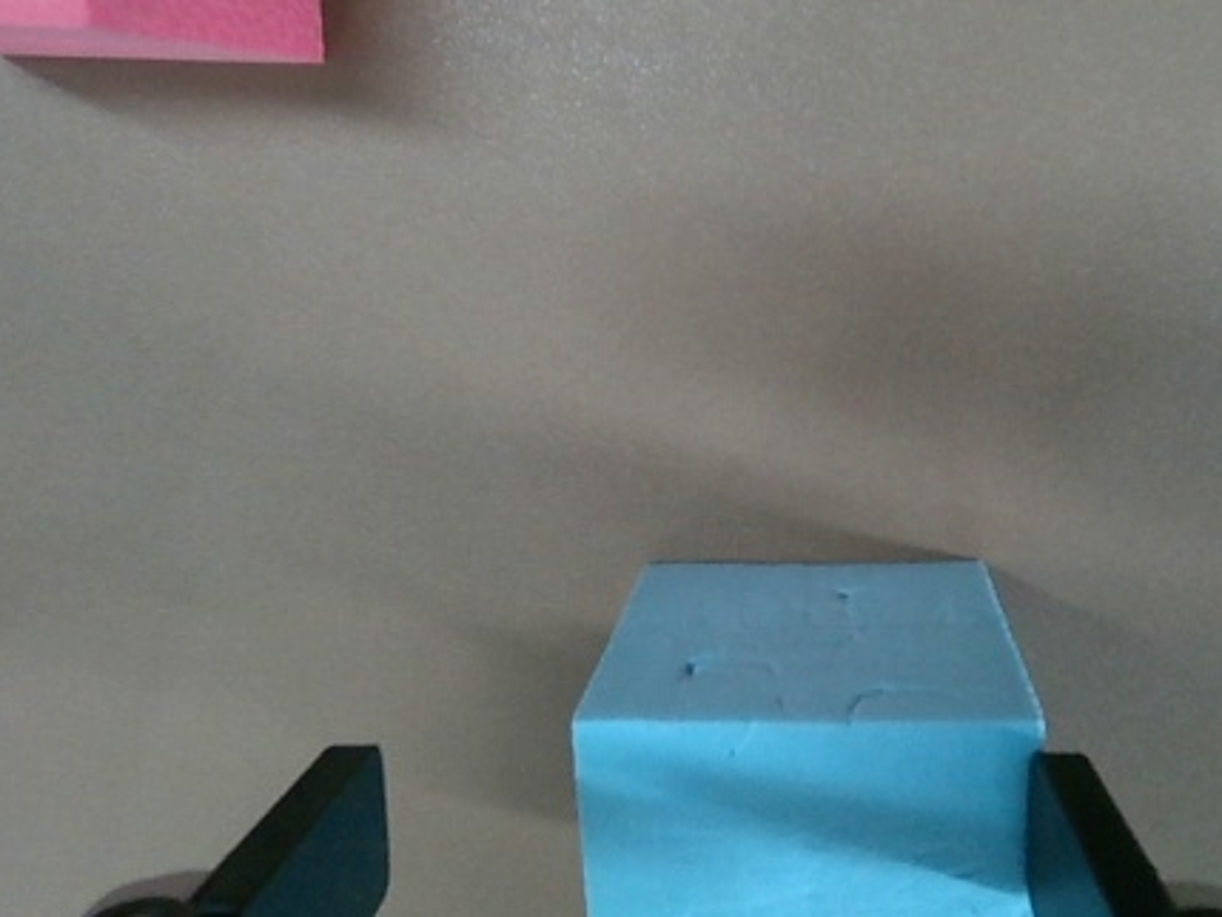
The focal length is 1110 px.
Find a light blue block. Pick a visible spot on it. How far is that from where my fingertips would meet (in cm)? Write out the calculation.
Where the fingertips would meet: pixel (706, 813), depth ≈ 16.4 cm
Light blue block: pixel (807, 739), depth ≈ 14.2 cm
Forward = object depth - fingertip depth = 14.2 - 16.4 = -2.2 cm
Right of the fingertips ≈ 1.4 cm
Down from the fingertips ≈ -1.8 cm
Distance = sqrt(forward^2 + right^2 + down^2) = sqrt((-2.2)^2 + 1.4^2 + (-1.8)^2) = 3.2 cm
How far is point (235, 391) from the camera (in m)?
0.201
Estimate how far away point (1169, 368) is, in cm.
18.8
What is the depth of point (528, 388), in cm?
19.7
